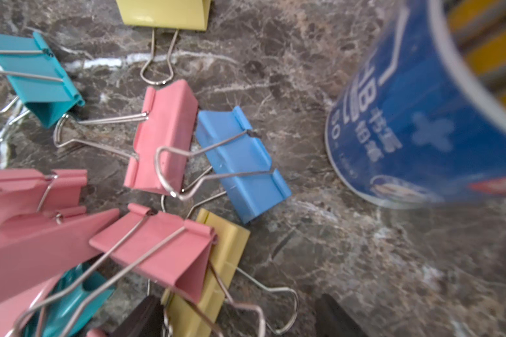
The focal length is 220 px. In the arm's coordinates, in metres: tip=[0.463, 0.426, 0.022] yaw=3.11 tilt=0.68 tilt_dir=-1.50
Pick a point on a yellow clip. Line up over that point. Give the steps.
Yellow clip: at (209, 278)
Spot straight below the gripper: (238, 301)
Error right in the picture ≈ -0.010 m
Error up in the picture ≈ 0.012 m
Picture right, in the arm's axes = (cos(yaw), sin(yaw)) = (cos(3.11), sin(3.11)) = (-1.000, 0.032)
Picture up, in the arm's axes = (-sin(yaw), cos(yaw)) = (-0.032, -1.000)
Move = error right × picture right + error up × picture up = -0.010 × (-1.000, 0.032) + 0.012 × (-0.032, -1.000) = (0.010, -0.012) m
Goal = tip + move = (0.463, 0.426) + (0.010, -0.012) = (0.473, 0.414) m
Distance to move = √(0.010² + (-0.012)²) = 0.016 m
Already lined up (within 0.02 m)? 0.016 < 0.02, so yes
